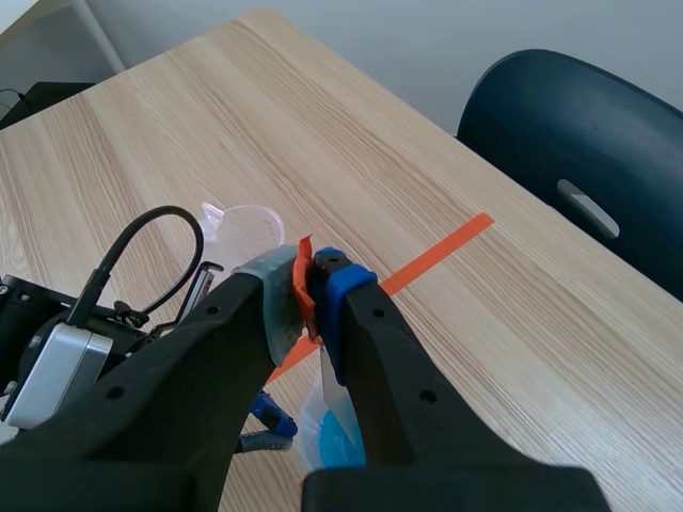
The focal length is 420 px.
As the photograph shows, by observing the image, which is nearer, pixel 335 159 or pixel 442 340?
pixel 442 340

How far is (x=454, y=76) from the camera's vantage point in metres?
1.072

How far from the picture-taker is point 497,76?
0.573 m

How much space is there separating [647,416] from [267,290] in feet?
1.376

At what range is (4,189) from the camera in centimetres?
64.1

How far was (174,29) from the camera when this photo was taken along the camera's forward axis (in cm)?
117.0

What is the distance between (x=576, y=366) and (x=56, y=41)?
5.078ft

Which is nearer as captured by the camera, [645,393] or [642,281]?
[645,393]

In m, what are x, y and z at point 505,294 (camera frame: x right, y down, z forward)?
(0.171, 0.045, 0.453)

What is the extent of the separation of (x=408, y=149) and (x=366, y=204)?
0.110 metres

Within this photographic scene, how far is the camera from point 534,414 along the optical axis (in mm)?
386

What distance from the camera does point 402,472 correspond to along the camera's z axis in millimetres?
47

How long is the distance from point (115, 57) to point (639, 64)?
136.8 cm

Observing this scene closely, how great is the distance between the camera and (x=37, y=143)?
69.1 cm

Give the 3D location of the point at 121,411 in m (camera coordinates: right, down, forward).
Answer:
(-0.033, 0.023, 0.061)

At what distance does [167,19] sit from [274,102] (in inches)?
28.85

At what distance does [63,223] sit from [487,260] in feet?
1.892

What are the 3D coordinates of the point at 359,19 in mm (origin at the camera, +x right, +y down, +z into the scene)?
(27, -582, 1030)

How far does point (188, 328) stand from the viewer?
82 millimetres

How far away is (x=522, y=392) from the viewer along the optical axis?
0.398m

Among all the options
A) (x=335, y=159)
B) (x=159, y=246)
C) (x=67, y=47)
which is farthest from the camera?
(x=67, y=47)

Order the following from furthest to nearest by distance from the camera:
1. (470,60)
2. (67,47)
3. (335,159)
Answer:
(67,47) > (470,60) > (335,159)
